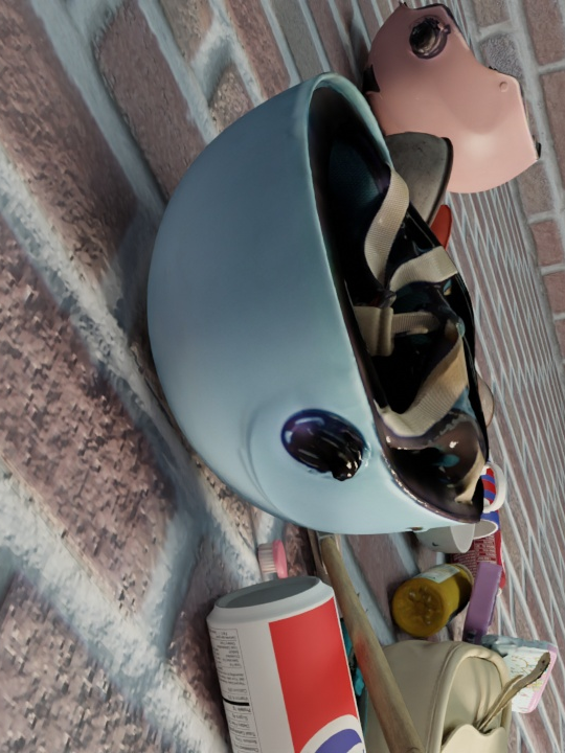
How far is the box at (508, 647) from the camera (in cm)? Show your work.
Edge pixels: (482, 561), (529, 712)
Physical size: about 16.1 cm
Size in pixels = sqrt((529 - 482)^2 + (712 - 561)^2) = 158 px
Focal length: about 960 px
Depth = focal length * physical size / size in pixels = 960 * 16.1 / 158 = 97.8 cm
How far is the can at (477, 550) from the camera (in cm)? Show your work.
Edge pixels: (500, 512), (500, 589)
Physical size: about 9.1 cm
Size in pixels = 589 - 512 = 77 px
Depth = focal length * physical size / size in pixels = 960 * 9.1 / 77 = 113.5 cm
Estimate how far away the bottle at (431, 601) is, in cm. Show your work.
Edge pixels: (391, 601), (468, 601)
Physical size: about 7.6 cm
Size in pixels = 468 - 391 = 77 px
Depth = focal length * physical size / size in pixels = 960 * 7.6 / 77 = 94.8 cm
